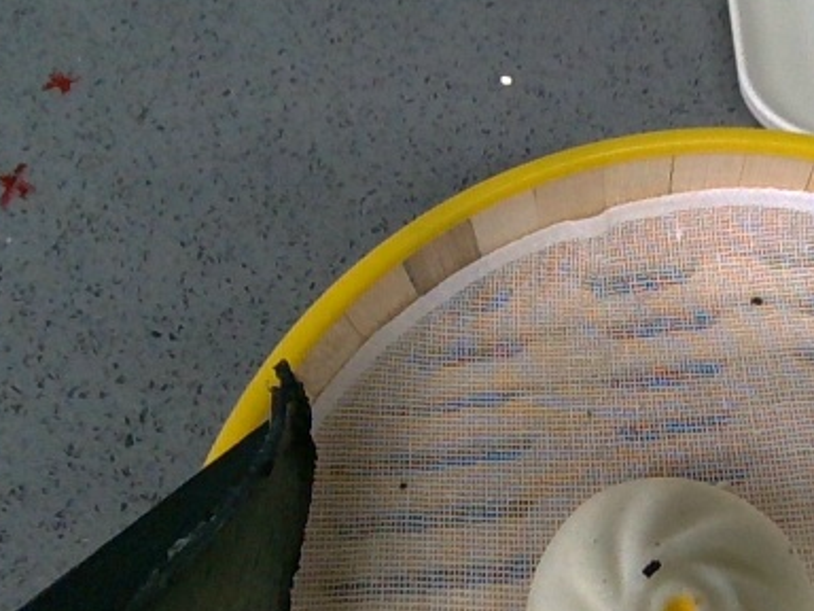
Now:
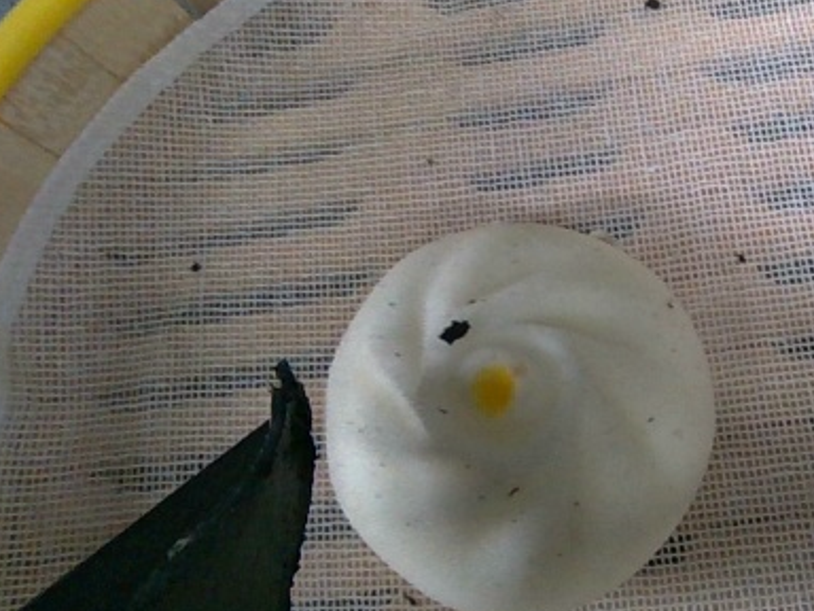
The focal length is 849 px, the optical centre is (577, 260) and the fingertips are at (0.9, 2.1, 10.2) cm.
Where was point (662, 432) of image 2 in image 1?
out of view
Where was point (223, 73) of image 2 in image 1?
[430, 332]
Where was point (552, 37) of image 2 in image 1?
[681, 320]
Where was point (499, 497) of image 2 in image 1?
out of view
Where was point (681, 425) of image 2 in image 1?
out of view
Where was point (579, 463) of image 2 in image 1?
out of view
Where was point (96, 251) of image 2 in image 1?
[328, 468]
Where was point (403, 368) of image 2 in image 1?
[609, 592]
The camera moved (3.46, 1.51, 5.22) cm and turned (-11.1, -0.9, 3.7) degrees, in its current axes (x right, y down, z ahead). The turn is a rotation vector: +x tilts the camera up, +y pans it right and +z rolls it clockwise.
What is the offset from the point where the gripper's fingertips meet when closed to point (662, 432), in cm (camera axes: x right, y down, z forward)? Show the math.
Same point in image 1: out of view, so can't triangulate
Depth by eye ~ 11.3 cm
Right of the camera = (x - centre x) * depth / focal length = (662 - 577) * 11.3 / 849 = 1.1 cm
Down from the camera = (y - centre y) * depth / focal length = (432 - 260) * 11.3 / 849 = 2.3 cm
Offset = (right, down, depth) - fingertips = (1.1, 2.3, 11.3) - (0.9, 2.1, 10.2) = (0.2, 0.2, 1.1) cm
Would the fingertips close on that exact spot? maybe
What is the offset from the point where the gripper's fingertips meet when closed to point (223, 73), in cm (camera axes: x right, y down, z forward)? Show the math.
Same point in image 1: (430, 332)
Lens distortion: small
Without the rotation = (430, 332) rotated by (11.1, 0.9, -3.7) degrees = (443, 176)
Disparity in x = 443 - 223 = 220 px
Pixels from centre = 443 - 577 = -134 px
Depth = (focal length * move right - pixels from centre * move ahead) / disparity = (849 * 3.46 - (-134) * 5.22) / 220 = (2937.54 - (-699.48)) / 220 = 3637.02 / 220 = 16.5 cm
Right of the camera = (x - centre x) * depth / focal length = (223 - 577) * 16.5 / 849 = -6.9 cm
Down from the camera = (y - centre y) * depth / focal length = (73 - 260) * 16.5 / 849 = -3.6 cm
Offset = (right, down, depth) - fingertips = (-6.9, -3.6, 16.5) - (0.9, 2.1, 10.2) = (-7.8, -5.7, 6.3) cm
Would the fingertips close on that exact spot? no
